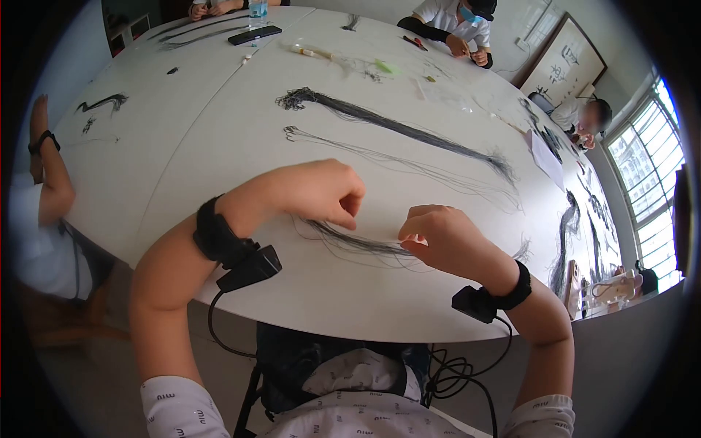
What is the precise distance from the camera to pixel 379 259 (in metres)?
0.29

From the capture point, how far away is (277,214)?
181mm

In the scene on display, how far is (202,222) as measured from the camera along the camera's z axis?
171 millimetres

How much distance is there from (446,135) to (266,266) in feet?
1.37

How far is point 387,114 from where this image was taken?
0.40 meters

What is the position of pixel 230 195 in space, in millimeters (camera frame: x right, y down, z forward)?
(-105, -22, 176)

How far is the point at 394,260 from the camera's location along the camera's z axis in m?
0.29

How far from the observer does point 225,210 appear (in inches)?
6.69

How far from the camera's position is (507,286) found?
195 mm

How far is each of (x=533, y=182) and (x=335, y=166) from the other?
0.57m

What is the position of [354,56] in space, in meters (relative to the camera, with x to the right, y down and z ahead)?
(0.011, -0.436, 0.479)

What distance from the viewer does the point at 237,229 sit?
0.578 feet

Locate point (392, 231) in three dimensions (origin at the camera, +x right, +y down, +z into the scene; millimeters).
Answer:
(58, 16, 304)

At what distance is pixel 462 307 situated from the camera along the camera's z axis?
244mm
